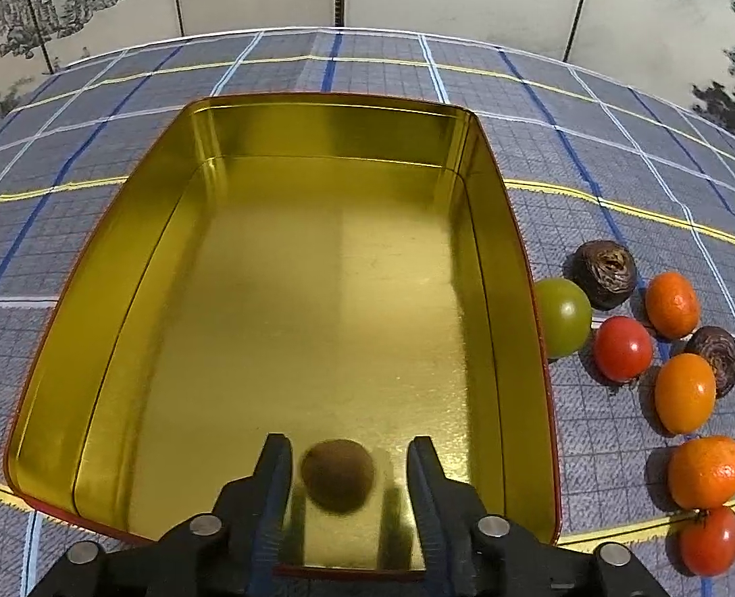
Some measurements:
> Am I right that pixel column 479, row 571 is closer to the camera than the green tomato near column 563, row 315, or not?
Yes
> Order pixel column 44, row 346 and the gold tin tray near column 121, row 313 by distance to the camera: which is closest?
Pixel column 44, row 346
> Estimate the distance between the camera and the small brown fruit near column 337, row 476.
145 millimeters
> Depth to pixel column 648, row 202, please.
277 millimeters
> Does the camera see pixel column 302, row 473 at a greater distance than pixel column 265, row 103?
No
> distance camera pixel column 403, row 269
208 millimeters
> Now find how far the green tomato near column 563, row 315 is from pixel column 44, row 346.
203 millimeters
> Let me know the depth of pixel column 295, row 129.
235 millimeters
